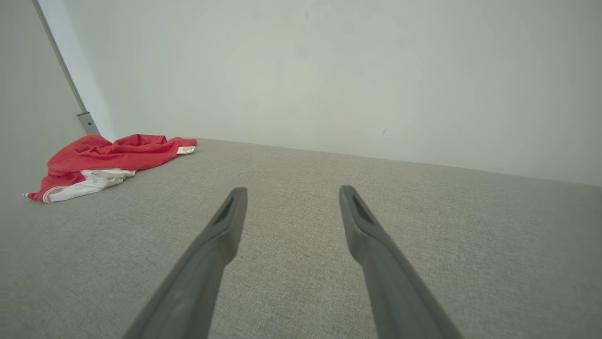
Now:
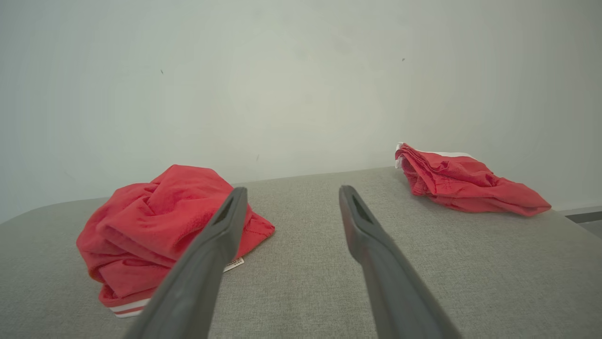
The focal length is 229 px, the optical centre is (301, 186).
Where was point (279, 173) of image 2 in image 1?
[408, 152]
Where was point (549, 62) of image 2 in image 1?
out of view
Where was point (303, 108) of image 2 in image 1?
[471, 76]
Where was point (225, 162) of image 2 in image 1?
[349, 128]
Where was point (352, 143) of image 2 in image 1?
[526, 135]
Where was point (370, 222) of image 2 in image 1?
on the gripper
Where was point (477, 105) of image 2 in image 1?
out of view
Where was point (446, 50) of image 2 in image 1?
out of view
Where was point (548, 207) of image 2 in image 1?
out of view
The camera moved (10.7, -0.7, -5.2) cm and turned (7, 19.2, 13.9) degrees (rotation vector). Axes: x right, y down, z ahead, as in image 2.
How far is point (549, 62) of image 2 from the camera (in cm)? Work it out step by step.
Match in image 1: out of view, so can't triangulate
Estimated depth: about 51.9 cm
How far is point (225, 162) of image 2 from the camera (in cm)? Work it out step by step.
Match in image 1: (349, 128)
Lens distortion: small
With the camera's turn undone = (349, 128) rotated by (-7, -19.2, -13.9) degrees = (260, 157)
Parallax in x = 260 - 225 = 35 px
Pixels from centre = 260 - 301 = -41 px
Depth = (focal length * move right - pixels from centre * move ahead) / parallax = (229 * 10.7 - (-41) * (-5.2)) / 35 = (2450.3 - 213.2) / 35 = 2237.1 / 35 = 63.9 cm
